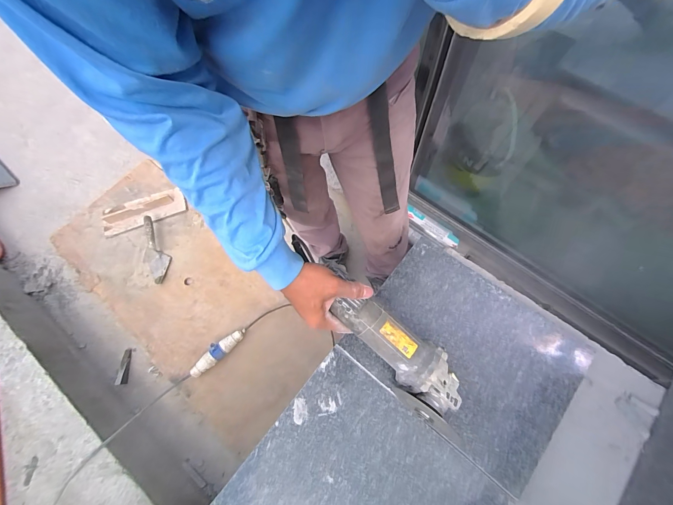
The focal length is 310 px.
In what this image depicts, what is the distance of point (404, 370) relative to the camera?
43.0 cm

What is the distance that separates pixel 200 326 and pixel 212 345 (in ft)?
0.355

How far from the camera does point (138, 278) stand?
1.226 meters

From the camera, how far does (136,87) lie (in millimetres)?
254

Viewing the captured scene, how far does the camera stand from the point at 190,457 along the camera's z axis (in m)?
1.028

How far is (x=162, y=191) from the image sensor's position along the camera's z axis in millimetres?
1336

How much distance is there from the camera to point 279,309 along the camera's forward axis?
3.795 ft

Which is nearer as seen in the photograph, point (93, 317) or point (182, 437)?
point (182, 437)

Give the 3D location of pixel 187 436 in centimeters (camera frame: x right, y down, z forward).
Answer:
(-50.4, 62.3, 106.4)

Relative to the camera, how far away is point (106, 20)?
20.7 cm

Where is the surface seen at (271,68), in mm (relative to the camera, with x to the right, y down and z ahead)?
(-61, -173, 295)

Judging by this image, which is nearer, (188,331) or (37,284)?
(188,331)

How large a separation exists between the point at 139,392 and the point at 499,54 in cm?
151.7

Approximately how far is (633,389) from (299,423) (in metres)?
0.546

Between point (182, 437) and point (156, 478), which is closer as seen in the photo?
point (156, 478)

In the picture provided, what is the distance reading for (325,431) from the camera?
47.8 centimetres

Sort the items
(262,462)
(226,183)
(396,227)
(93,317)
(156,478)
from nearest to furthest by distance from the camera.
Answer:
(226,183) < (262,462) < (396,227) < (156,478) < (93,317)

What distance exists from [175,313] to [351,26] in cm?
118.7

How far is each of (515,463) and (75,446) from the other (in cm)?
110.9

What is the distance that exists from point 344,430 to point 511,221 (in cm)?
71.4

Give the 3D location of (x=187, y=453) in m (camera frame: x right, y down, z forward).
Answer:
(-0.490, 0.660, 1.031)

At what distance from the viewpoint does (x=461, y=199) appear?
0.967 meters

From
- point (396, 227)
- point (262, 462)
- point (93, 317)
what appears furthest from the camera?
point (93, 317)
